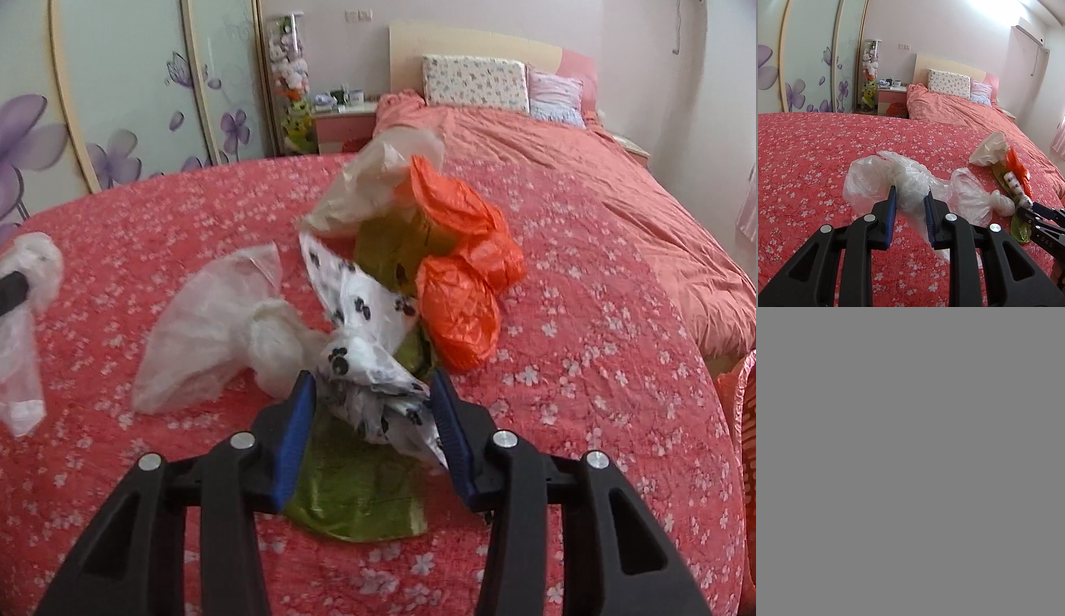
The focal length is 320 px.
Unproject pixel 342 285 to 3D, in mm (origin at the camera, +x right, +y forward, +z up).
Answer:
(-15, 137, 10)

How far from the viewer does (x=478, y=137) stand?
1.229 m

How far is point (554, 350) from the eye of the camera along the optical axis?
0.533 feet

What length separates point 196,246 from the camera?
0.242 meters

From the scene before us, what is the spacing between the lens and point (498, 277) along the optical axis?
16.3cm

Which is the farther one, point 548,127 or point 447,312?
point 548,127

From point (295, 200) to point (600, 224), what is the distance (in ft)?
0.988

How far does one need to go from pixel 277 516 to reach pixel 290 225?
8.46 inches

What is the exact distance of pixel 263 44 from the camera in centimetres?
153.9

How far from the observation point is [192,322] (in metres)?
0.166

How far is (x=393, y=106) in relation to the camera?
60.75 inches

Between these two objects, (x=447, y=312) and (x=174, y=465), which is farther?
(x=447, y=312)

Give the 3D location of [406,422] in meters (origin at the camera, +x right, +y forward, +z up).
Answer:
(0.010, 0.112, -0.041)

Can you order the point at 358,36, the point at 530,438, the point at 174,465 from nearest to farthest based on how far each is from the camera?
1. the point at 174,465
2. the point at 530,438
3. the point at 358,36

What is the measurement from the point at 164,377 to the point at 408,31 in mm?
2251

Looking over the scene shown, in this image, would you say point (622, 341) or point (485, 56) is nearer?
point (622, 341)

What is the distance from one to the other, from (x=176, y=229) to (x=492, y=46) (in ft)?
7.241

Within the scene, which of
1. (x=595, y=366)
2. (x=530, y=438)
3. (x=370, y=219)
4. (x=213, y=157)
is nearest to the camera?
(x=530, y=438)

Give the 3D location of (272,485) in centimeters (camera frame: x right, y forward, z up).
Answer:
(-2.5, 6.5, -4.2)

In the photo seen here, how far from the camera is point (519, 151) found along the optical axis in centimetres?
113.8

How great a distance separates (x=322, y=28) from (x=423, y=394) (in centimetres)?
237.3

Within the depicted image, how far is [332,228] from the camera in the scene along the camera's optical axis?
0.215 m

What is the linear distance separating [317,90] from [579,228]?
223.0 centimetres
